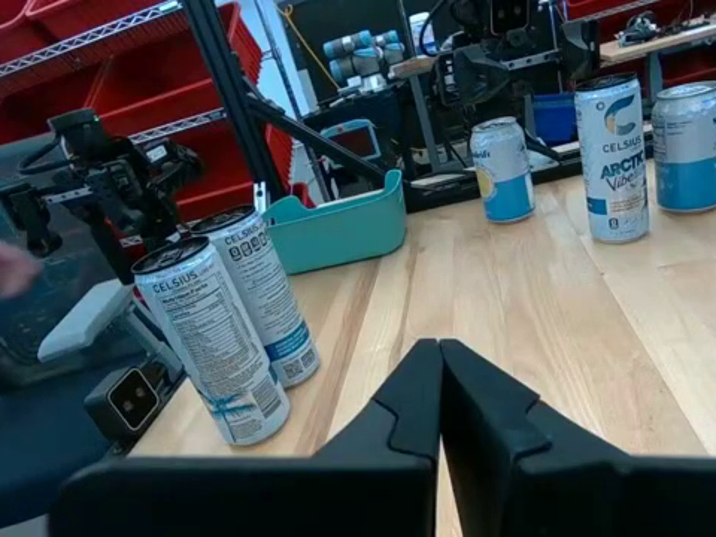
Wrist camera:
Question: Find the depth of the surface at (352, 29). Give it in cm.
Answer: about 324.3 cm

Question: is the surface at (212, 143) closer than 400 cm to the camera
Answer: yes

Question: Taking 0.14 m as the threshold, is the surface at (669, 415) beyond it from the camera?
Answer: yes

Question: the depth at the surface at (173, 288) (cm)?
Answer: about 31.9 cm

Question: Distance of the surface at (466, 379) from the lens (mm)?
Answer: about 82 mm

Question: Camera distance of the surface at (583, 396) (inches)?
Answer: about 12.3 in

